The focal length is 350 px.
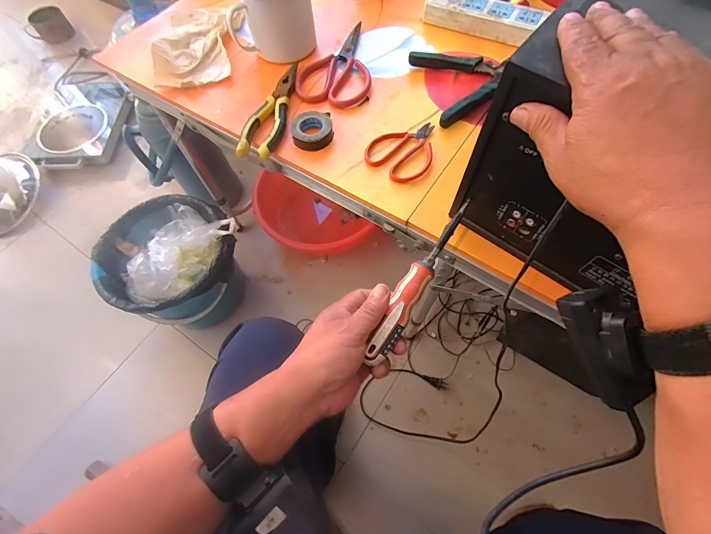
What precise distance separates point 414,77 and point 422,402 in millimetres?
670

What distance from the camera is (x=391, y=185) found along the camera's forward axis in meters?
0.431

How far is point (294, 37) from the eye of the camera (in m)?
0.519

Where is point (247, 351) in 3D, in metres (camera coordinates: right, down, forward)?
(-0.144, 0.113, 0.466)

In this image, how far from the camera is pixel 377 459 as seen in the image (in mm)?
775

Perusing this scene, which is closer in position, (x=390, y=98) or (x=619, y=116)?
(x=619, y=116)

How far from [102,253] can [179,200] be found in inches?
8.05

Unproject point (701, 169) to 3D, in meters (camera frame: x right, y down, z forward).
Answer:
(0.165, -0.046, 0.166)

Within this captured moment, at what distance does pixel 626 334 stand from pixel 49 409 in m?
1.224

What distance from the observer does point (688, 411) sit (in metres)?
0.158

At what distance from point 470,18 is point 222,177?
76.0cm

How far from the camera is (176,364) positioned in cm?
95.8

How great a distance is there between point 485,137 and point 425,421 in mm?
687

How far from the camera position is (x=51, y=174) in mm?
1142

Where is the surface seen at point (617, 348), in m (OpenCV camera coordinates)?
(0.146, 0.045, 0.194)

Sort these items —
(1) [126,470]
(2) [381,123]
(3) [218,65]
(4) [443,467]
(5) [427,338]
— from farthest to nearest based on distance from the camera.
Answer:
(5) [427,338] → (4) [443,467] → (3) [218,65] → (2) [381,123] → (1) [126,470]

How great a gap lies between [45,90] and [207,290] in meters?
1.245

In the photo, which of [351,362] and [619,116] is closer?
[619,116]

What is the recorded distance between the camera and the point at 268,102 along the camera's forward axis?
0.483 m

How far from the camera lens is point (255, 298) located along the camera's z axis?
0.973 m

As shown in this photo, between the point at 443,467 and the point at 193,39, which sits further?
the point at 443,467

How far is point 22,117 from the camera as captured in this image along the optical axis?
1325 mm

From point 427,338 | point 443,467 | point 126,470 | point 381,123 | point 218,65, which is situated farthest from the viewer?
point 427,338
